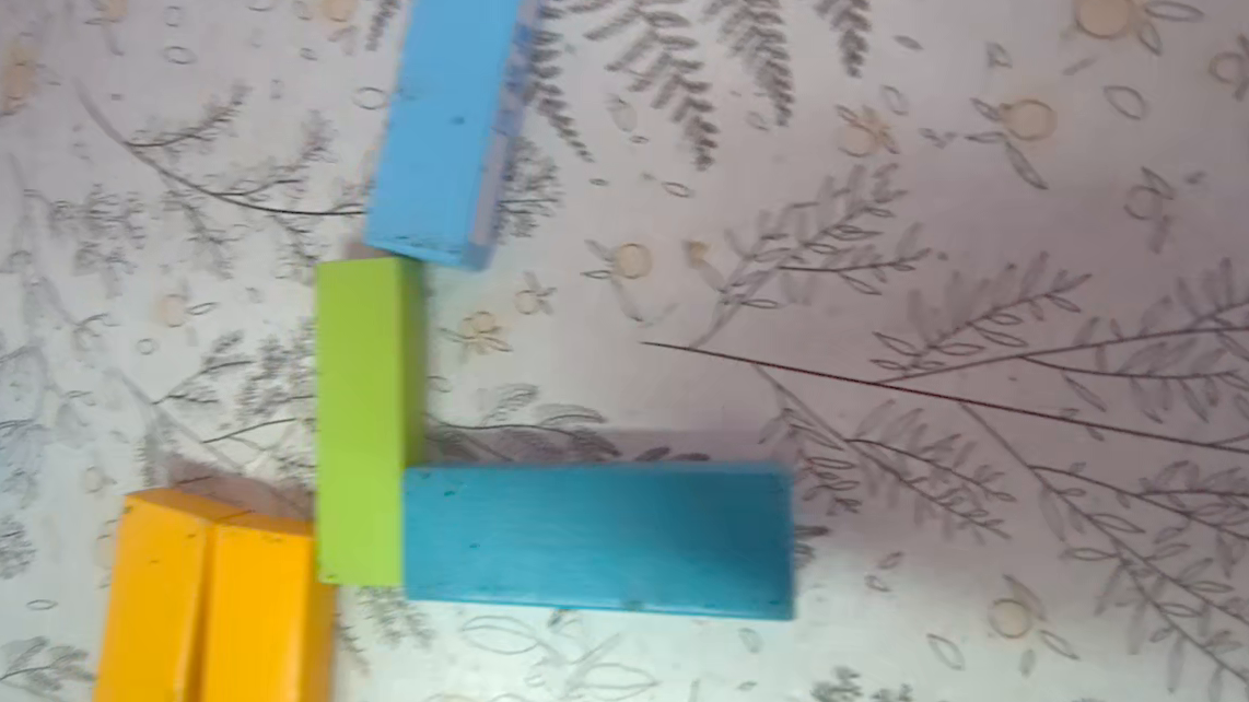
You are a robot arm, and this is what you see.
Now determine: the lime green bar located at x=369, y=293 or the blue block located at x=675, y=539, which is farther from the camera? the lime green bar
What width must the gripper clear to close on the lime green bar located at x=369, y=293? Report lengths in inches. 1.0 inches
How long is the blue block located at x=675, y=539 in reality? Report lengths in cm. 8.8 centimetres
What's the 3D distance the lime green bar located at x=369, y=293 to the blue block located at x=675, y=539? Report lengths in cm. 9.2 centimetres
